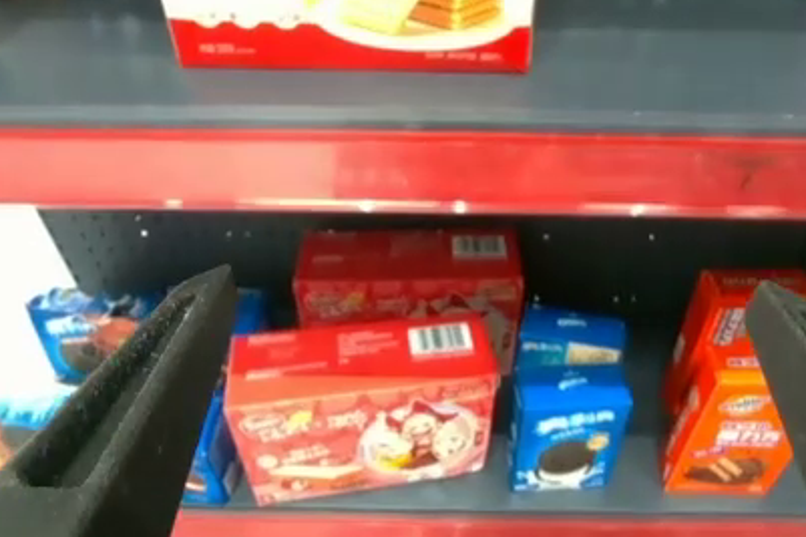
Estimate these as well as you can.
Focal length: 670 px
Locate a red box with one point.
(364, 411)
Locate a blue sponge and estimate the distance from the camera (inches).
No blue sponge in this image.
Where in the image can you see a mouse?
Mouse not visible.
